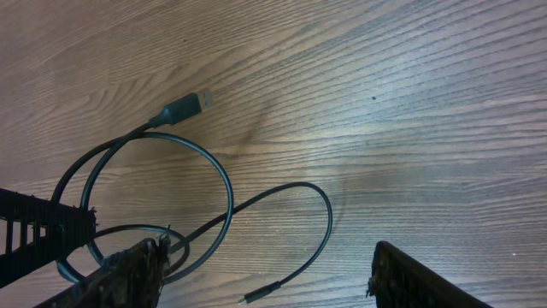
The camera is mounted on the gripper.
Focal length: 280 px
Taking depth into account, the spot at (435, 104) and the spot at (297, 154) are 14.9 cm apart.
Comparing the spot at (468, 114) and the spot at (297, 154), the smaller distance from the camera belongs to the spot at (468, 114).
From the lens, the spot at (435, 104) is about 26.8 cm away.
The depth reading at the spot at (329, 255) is 31.3 cm.
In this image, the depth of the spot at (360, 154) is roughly 29.6 cm.
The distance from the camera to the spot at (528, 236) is 24.7 cm.
